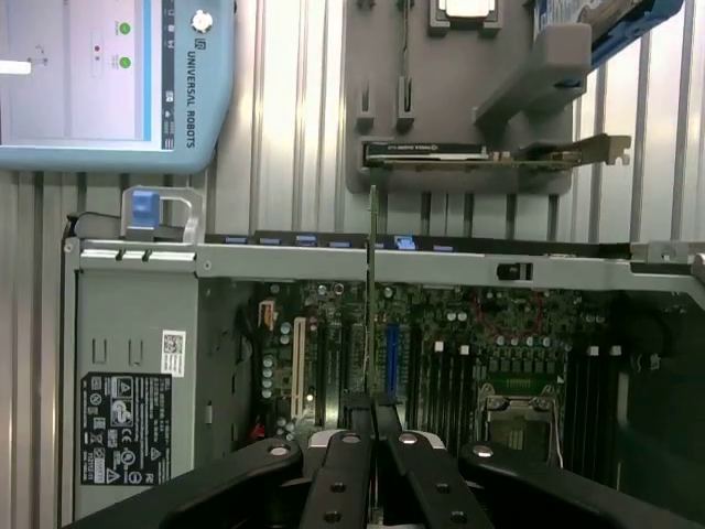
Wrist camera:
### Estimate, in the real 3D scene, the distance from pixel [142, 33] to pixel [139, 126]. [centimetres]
7.7

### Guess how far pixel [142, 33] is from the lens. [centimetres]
36.2

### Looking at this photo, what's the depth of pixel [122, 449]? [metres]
0.239

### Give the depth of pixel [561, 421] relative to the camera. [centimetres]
39.0

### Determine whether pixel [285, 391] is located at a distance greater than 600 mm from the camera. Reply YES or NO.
NO

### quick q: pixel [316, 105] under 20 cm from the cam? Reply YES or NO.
NO

